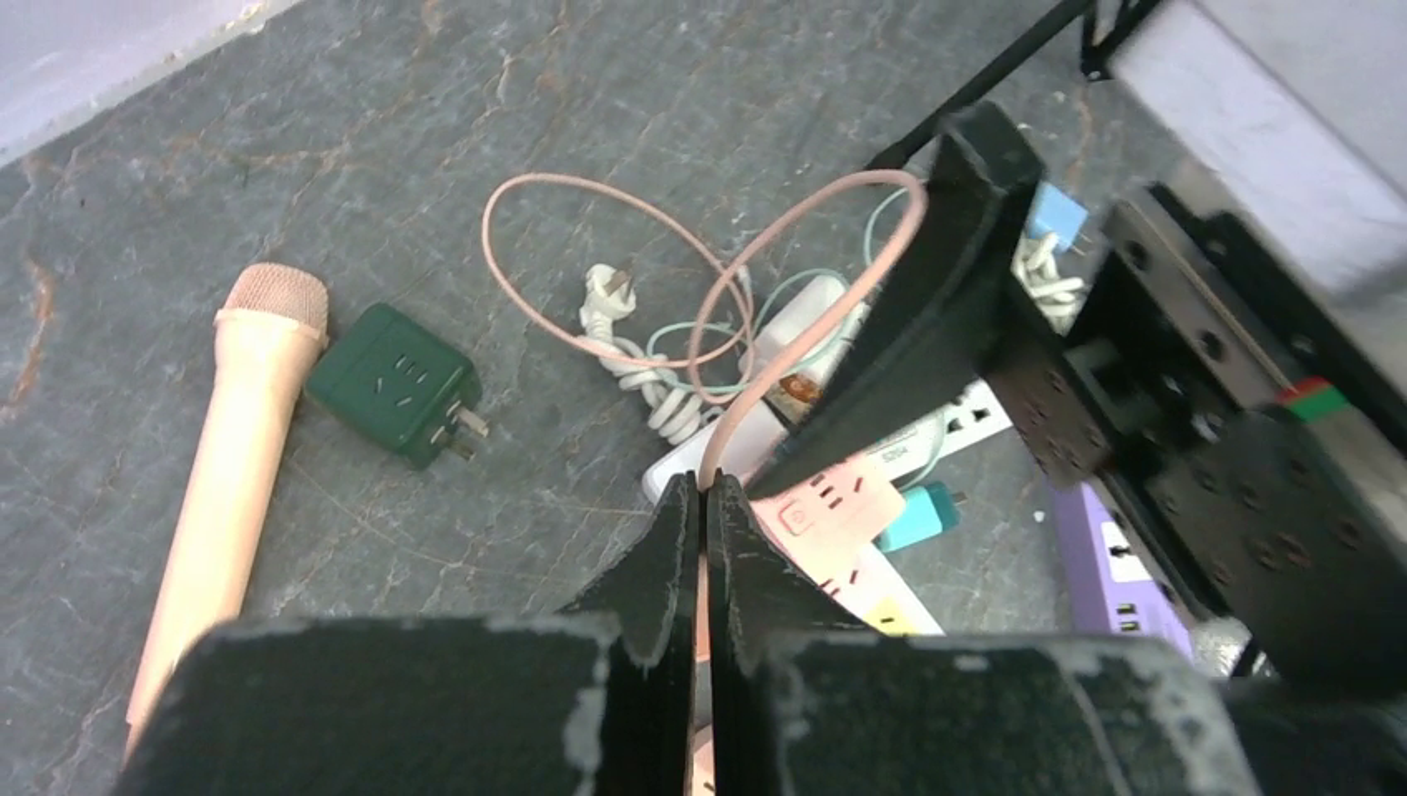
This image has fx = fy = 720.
What does the green cube adapter measure across?
0.068 m
